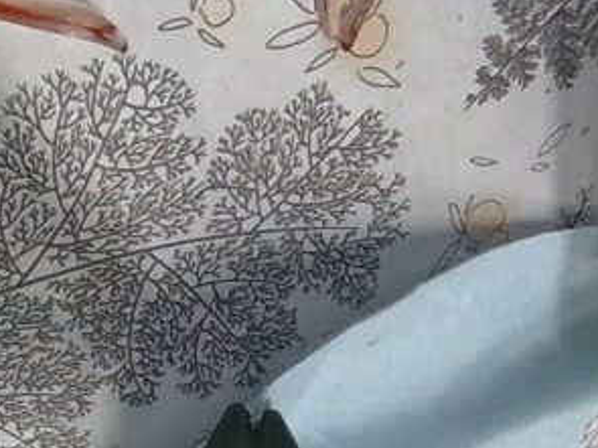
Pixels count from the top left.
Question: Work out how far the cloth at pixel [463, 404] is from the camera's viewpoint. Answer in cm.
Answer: 20

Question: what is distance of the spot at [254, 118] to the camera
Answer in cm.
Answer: 15

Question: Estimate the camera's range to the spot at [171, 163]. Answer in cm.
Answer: 15

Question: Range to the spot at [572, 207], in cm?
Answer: 20

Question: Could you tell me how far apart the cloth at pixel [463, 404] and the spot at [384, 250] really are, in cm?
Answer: 5

